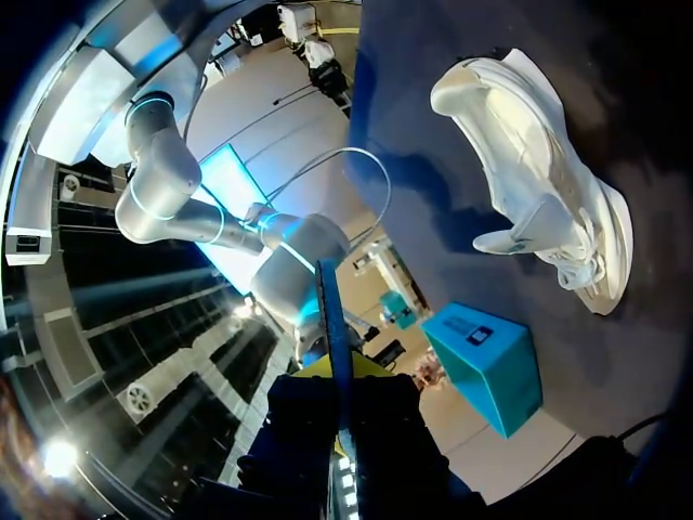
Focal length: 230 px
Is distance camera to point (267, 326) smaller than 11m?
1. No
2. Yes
2
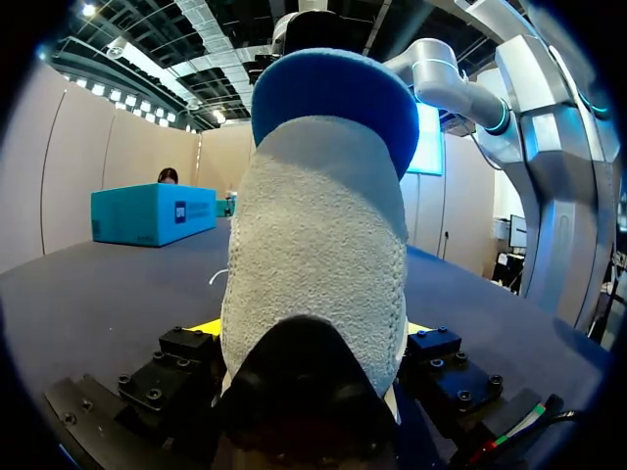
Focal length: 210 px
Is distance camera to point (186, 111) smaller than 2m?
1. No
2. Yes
1
